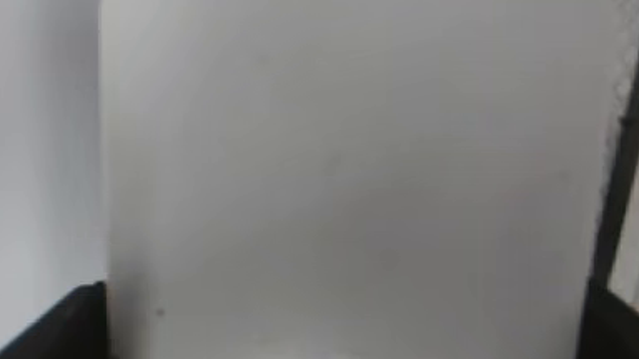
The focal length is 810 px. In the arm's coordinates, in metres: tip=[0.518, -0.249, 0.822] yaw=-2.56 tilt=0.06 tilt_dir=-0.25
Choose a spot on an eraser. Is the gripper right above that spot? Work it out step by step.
Eraser: at (350, 162)
Going straight down, the gripper lands at: (328, 333)
Gap right in the image ≈ 0.003 m
Gap up in the image ≈ 0.034 m
Image right, in the arm's axes = (cos(yaw), sin(yaw)) = (cos(-2.56), sin(-2.56)) = (-0.836, -0.549)
Image up, in the arm's axes = (-sin(yaw), cos(yaw)) = (0.549, -0.836)
Move = gap right × image right + gap up × image up = 0.003 × (-0.836, -0.549) + 0.034 × (0.549, -0.836) = (0.016, -0.030) m
Target = tip + move = (0.518, -0.249) + (0.016, -0.030) = (0.534, -0.279) m
Distance to move = √(0.016² + (-0.030)²) = 0.034 m
Lined up (within 0.02 m)? 0.034 ≥ 0.02, so no
